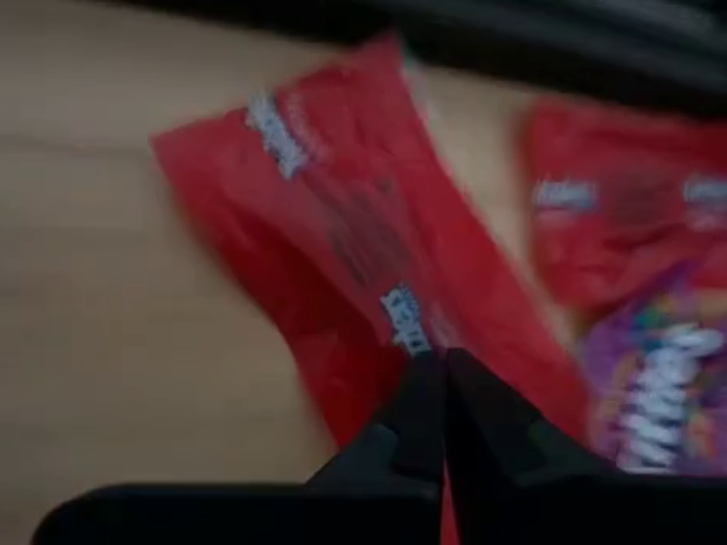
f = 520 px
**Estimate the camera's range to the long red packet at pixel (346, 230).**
approximately 11.4 centimetres

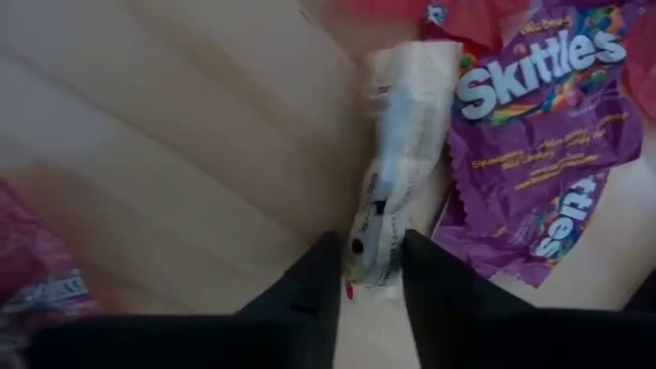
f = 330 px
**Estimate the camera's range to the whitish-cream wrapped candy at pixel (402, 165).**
approximately 9.1 centimetres

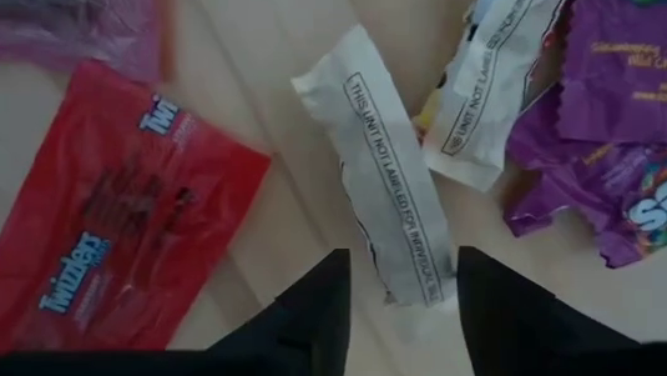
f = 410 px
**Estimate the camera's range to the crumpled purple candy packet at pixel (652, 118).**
approximately 10.8 centimetres

